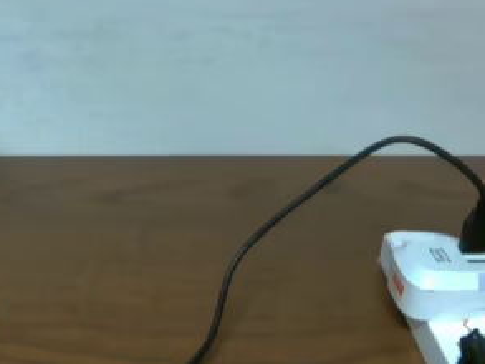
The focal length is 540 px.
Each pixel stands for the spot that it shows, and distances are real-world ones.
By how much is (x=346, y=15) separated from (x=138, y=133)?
0.249 metres

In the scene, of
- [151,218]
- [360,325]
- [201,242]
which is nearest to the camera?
[360,325]

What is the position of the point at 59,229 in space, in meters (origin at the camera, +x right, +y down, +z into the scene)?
(-0.167, 0.043, 0.470)

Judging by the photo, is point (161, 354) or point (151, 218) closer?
point (161, 354)

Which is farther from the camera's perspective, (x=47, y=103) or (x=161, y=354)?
(x=47, y=103)

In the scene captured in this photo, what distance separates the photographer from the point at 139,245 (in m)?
0.453

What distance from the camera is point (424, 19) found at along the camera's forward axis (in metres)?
0.564

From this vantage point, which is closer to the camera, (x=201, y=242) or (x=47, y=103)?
(x=201, y=242)

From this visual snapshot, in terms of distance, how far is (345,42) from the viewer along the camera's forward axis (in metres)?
0.570

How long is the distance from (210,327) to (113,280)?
93 mm

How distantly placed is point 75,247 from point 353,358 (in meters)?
0.241

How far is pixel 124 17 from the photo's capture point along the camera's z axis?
0.551 m

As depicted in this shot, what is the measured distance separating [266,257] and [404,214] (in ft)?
0.496

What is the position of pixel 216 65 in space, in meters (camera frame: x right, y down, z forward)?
(-0.030, -0.122, 0.575)

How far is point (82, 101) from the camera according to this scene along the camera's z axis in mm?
588

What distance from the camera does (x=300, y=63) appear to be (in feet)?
1.897

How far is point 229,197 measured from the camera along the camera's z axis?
533 mm

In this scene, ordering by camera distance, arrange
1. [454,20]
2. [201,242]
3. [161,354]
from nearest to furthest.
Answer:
[161,354]
[201,242]
[454,20]

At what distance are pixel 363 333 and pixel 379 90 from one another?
0.999ft

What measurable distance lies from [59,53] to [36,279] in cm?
27.1

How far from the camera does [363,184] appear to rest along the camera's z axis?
0.569 metres

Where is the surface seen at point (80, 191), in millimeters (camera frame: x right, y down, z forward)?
(-168, 9, 539)

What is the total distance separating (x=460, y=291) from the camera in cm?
33.3
